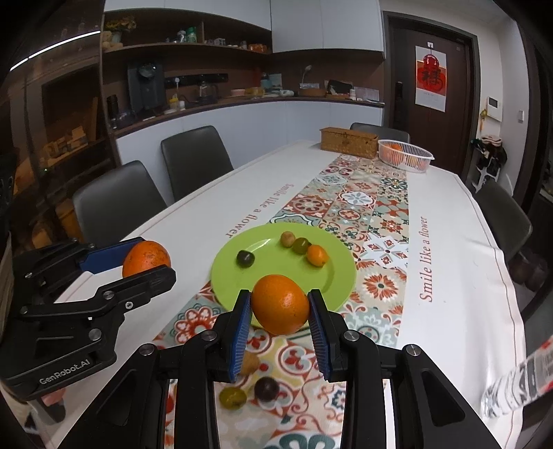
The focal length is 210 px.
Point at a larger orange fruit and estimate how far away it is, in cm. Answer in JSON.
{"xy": [279, 303], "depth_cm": 10.4}
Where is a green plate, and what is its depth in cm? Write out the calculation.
Pixel: (335, 279)
Edges: (212, 265), (355, 266)
Apparent size = sqrt((355 - 212)^2 + (266 - 265)^2) = 143 px
True size: about 22.2 cm
Depth = focal length * true size / apparent size = 210 * 22.2 / 143 = 32.6 cm
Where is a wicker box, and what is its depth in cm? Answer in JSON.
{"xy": [335, 139], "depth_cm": 85.9}
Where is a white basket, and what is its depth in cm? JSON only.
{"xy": [413, 159], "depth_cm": 67.3}
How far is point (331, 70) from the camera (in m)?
1.544
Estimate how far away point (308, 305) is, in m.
0.110
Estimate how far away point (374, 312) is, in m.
0.264
